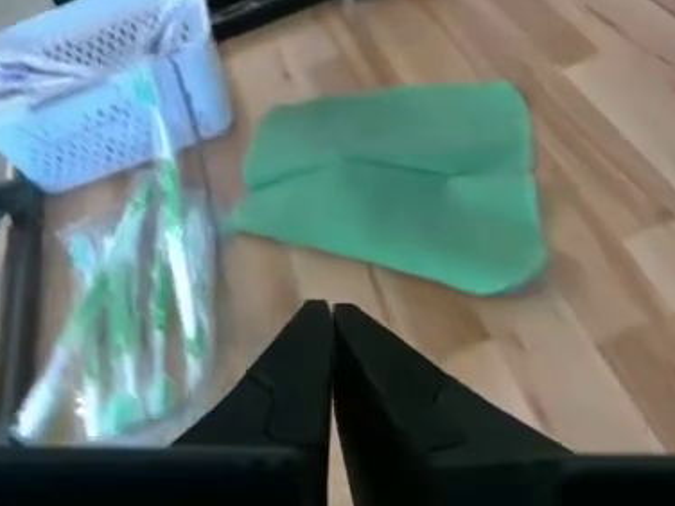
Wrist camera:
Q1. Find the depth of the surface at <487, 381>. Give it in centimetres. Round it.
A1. 31

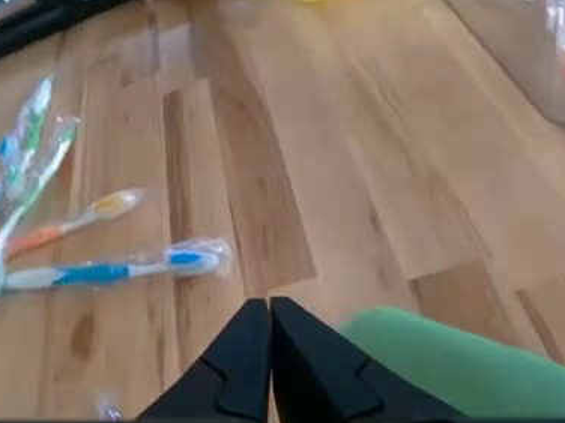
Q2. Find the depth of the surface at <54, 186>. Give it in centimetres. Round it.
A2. 39

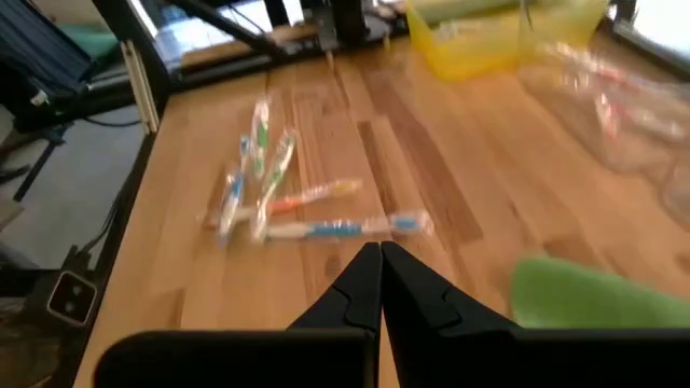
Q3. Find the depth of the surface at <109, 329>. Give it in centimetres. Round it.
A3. 33

